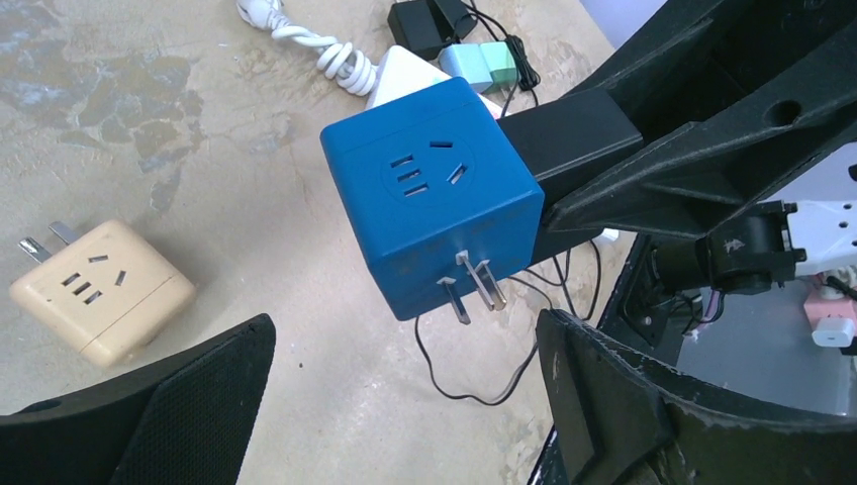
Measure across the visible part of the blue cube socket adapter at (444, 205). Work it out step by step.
True span ≈ 5.6 cm
Edge pixels: (358, 240), (529, 171)
Span in pixels = √((529 - 358)² + (240 - 171)²) = 184 px
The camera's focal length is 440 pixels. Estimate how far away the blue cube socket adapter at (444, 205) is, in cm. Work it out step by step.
Distance = focal length × true span / span in pixels = 440 × 5.6 / 184 = 13.4 cm
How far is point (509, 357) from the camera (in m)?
0.403
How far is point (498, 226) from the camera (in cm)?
13.8
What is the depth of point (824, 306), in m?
0.697
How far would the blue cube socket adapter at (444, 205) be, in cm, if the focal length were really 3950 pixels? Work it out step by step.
Distance = focal length × true span / span in pixels = 3950 × 5.6 / 184 = 120.2 cm
